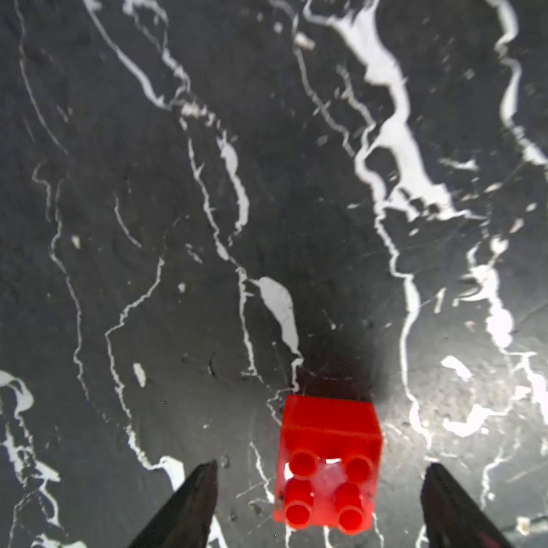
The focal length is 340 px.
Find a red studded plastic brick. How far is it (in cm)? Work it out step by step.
Position in the image: (330, 439)
Endpoints: (278, 459), (378, 470)
Size in the image = sqrt((378 - 278)^2 + (470 - 459)^2) = 101 px
Real size ≈ 3.1 cm
Distance = focal length * real size / size in the image = 340 * 3.1 / 101 = 10.4 cm
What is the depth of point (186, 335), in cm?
11.5
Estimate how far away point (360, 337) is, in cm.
11.5
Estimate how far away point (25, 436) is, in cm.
12.2
